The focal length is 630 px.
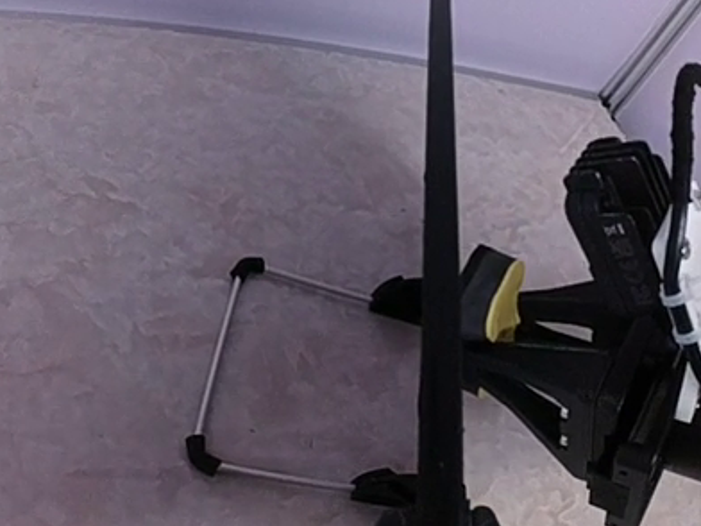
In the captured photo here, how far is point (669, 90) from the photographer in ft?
2.652

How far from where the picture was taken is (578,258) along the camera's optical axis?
1.941 ft

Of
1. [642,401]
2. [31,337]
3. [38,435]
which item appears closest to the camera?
[642,401]

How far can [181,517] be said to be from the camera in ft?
1.054

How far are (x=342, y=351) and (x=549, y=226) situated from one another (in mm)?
285

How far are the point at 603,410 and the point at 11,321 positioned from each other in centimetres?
32.7

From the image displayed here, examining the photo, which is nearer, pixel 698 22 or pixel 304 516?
pixel 304 516

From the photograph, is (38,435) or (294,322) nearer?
(38,435)

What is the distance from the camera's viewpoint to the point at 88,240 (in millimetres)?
402

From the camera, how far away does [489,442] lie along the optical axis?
1.394ft

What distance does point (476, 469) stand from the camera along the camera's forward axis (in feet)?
1.338

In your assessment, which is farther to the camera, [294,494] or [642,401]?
[294,494]

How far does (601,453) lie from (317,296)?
26.9cm

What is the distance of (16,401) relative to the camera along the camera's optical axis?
1.057 feet

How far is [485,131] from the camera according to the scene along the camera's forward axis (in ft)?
2.163

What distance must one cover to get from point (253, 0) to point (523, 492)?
521 mm

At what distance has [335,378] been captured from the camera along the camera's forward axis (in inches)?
16.27

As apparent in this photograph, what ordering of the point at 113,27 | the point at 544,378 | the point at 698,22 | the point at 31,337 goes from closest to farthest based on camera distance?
1. the point at 544,378
2. the point at 31,337
3. the point at 113,27
4. the point at 698,22

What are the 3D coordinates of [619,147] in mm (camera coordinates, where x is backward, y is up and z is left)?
(-177, 35, -81)

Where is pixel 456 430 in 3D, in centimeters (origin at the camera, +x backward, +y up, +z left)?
(-8.3, -2.3, -1.4)

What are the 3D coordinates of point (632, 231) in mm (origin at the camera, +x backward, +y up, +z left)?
(-175, 9, -83)

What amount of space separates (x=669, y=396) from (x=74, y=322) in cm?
32.7

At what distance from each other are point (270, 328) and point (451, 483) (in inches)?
13.69
